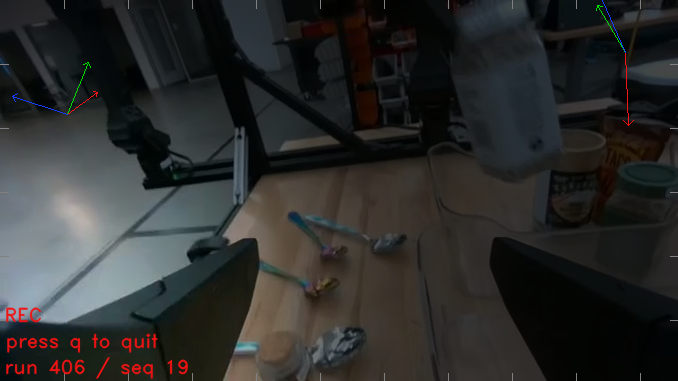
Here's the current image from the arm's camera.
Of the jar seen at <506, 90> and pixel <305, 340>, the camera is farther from pixel <305, 340>.
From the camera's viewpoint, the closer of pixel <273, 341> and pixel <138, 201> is pixel <273, 341>.
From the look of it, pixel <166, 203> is two thousand five hundred seventy-four millimetres from the camera.
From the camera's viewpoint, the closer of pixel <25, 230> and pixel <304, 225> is pixel <304, 225>.
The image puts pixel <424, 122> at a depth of six hundred thirty-six millimetres.
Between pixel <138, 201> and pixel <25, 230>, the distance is eight hundred fifty millimetres.
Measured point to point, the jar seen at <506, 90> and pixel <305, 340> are two hundred eighty-four millimetres apart.
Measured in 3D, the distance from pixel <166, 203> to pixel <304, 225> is two thousand four hundred fourteen millimetres.
